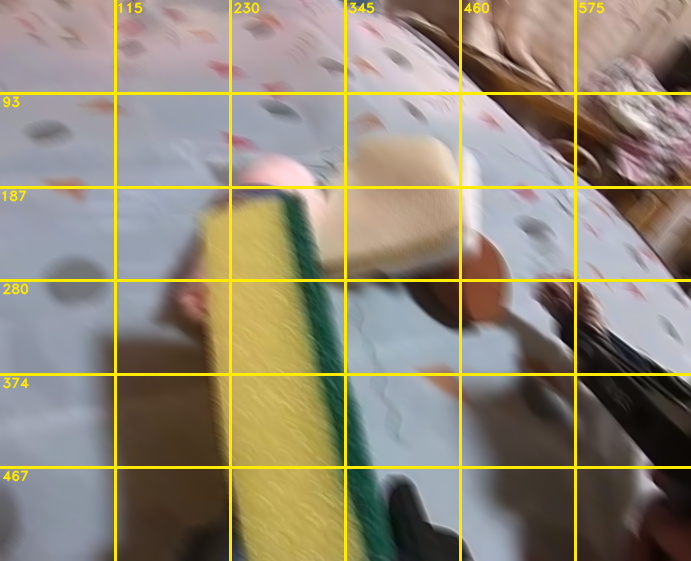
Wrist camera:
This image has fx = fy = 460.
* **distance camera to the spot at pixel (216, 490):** 0.148 meters
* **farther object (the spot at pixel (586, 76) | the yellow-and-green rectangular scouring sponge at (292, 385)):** the spot at pixel (586, 76)
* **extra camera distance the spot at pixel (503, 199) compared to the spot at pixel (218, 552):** 0.357 meters
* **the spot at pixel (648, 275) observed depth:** 0.501 meters
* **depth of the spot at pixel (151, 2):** 0.589 meters
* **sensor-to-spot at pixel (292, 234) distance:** 0.123 meters
